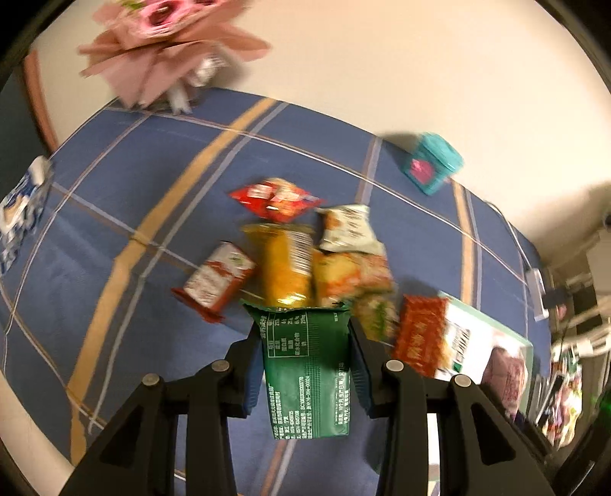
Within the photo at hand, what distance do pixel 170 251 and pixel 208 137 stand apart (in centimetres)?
20.2

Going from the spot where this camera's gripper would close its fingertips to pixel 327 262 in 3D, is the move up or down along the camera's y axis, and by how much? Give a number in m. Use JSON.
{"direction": "up", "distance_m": 0.034}

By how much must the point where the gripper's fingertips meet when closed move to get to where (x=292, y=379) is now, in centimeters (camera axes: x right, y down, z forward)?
(-0.5, 1.9, -3.3)

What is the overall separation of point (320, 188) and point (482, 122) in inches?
14.16

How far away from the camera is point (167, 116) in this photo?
32.0 cm

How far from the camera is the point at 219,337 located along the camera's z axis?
0.207 m

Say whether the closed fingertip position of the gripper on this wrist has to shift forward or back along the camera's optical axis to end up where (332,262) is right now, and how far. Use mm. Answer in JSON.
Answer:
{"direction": "forward", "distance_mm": 93}

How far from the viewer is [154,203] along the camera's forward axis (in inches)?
9.70

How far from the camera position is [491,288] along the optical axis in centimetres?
31.5

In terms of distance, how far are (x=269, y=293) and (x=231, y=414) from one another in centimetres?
14.2

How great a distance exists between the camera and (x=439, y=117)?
1.074ft

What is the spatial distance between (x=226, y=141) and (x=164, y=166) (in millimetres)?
104

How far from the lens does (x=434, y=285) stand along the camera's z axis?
0.939 feet

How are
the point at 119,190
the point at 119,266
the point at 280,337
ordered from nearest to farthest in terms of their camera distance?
the point at 280,337, the point at 119,266, the point at 119,190

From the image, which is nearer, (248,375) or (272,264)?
(248,375)

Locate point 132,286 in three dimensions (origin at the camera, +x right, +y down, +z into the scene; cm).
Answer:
(-18.4, 2.6, 20.2)

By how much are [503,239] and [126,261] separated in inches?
26.54

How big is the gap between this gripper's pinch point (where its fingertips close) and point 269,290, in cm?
7.9

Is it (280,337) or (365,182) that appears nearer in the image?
(280,337)

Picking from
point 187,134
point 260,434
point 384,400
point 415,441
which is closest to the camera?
point 415,441

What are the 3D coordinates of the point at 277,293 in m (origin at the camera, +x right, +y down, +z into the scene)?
(-0.024, 0.027, 0.200)

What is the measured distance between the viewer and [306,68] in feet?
1.080

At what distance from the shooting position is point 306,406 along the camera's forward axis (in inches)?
3.76

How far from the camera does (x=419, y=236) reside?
1.033 feet

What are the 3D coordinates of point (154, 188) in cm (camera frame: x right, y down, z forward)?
(-19.9, -9.8, 25.5)

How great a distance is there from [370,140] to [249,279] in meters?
0.350

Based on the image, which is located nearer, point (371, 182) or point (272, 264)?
point (272, 264)
